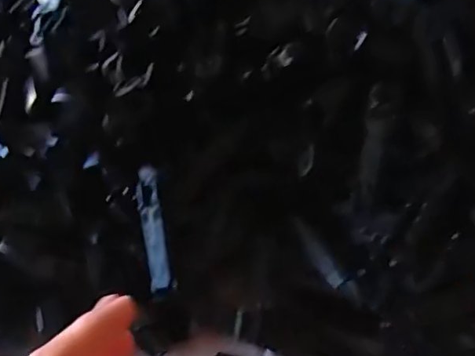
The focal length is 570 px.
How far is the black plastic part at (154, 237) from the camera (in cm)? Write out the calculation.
Edges: (143, 166), (163, 293)
Physical span ≈ 7.1 cm
Span in the image = sqrt((163 - 143)^2 + (293 - 166)^2) = 129 px
Distance from the camera = focal length * physical span / span in the image = 570 * 7.1 / 129 = 31.4 cm
